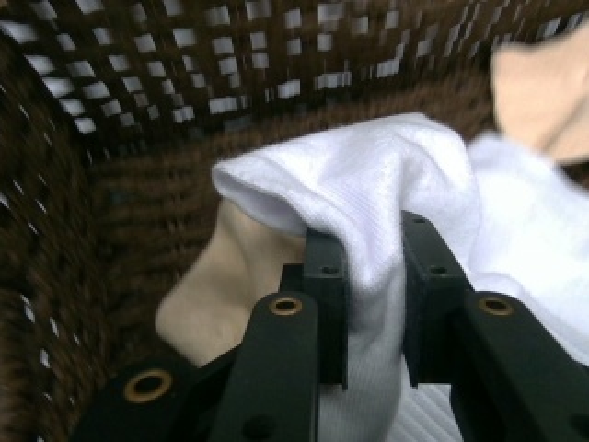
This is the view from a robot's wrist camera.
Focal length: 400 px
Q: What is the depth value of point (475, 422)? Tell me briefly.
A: Approximately 6.6 centimetres.
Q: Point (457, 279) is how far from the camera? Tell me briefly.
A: 7.4 centimetres from the camera.
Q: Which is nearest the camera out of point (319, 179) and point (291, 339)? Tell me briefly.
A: Point (291, 339) is nearer the lens.
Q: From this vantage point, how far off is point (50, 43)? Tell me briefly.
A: Estimated at 13.9 centimetres.
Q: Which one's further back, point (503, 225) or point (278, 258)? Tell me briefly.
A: I think point (503, 225).
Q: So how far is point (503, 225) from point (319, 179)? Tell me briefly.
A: About 9.7 centimetres.
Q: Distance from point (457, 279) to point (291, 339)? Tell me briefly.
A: Approximately 3.4 centimetres.
